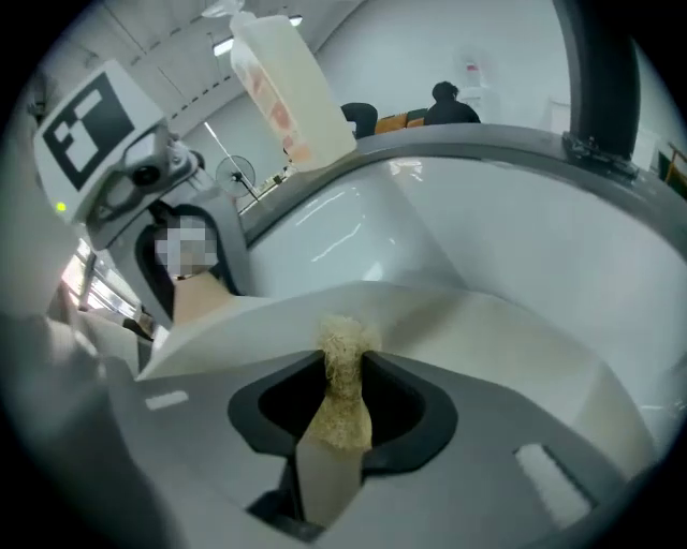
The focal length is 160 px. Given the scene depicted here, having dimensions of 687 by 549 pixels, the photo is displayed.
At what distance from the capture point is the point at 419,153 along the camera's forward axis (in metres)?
0.134

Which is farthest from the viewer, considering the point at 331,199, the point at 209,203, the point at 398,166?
the point at 331,199

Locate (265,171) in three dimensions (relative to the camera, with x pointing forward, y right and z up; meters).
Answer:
(3.183, -1.868, 2.339)

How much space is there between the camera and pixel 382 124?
2386 mm

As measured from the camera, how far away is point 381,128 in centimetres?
240.6

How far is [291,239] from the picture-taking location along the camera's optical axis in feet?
0.567

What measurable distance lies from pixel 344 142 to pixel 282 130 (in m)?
0.082

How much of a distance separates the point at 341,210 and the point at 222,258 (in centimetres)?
13.0

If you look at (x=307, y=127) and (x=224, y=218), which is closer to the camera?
(x=224, y=218)

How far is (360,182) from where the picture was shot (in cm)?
17.5

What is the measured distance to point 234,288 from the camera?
117mm

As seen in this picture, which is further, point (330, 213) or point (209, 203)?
point (330, 213)

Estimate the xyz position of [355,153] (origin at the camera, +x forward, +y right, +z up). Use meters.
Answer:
(0.179, 0.012, 0.150)

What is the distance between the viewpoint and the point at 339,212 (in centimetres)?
17.9

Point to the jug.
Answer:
[284, 80]

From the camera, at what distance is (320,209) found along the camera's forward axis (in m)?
0.178

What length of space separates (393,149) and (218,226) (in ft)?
0.590

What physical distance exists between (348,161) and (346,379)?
0.215 m
